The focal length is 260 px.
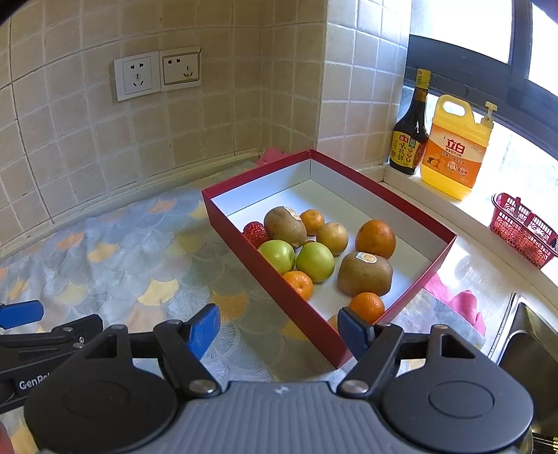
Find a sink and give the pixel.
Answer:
(530, 346)

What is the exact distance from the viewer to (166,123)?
1.465ft

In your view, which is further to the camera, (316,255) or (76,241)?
(76,241)

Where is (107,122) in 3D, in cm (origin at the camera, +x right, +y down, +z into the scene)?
(-32.5, -23.5, 36.7)

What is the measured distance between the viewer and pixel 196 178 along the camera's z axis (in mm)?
539

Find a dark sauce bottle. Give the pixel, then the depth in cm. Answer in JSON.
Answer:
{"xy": [412, 136], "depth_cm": 51.5}

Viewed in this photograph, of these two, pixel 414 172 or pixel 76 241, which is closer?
pixel 76 241

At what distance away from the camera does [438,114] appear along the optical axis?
44.6 cm

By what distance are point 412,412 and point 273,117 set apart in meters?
0.586

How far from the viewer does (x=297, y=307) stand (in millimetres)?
259

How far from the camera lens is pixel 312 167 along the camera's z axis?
479 millimetres

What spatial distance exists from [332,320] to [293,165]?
11.73 inches

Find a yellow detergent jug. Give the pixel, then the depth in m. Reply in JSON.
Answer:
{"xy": [455, 150], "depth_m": 0.449}

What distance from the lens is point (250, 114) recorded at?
547 mm

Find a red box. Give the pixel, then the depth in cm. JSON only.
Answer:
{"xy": [227, 224], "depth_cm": 33.3}

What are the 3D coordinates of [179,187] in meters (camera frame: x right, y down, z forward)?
(-0.215, -0.128, 0.513)

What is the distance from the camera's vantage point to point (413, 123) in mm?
509

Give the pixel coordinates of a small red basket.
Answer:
[523,227]

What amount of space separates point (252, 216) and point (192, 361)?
0.372 metres

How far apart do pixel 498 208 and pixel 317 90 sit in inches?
16.48

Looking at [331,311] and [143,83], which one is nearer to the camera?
[331,311]

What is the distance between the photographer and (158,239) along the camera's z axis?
388 millimetres

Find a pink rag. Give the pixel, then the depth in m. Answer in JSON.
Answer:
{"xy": [455, 300], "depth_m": 0.286}
